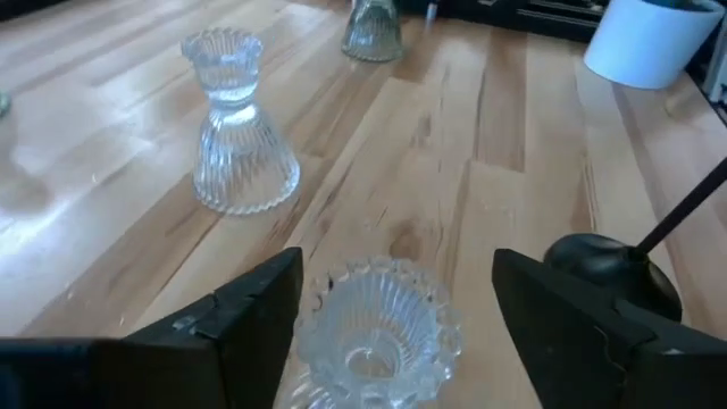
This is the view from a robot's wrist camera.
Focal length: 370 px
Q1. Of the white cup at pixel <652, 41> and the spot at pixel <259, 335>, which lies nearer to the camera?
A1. spot at pixel <259, 335>

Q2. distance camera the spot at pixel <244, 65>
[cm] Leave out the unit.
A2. 18.5

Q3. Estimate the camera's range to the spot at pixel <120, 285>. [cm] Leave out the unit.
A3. 18.9

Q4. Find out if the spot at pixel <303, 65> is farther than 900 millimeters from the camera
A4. no

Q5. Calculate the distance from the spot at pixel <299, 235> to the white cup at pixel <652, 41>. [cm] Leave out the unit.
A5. 40.5

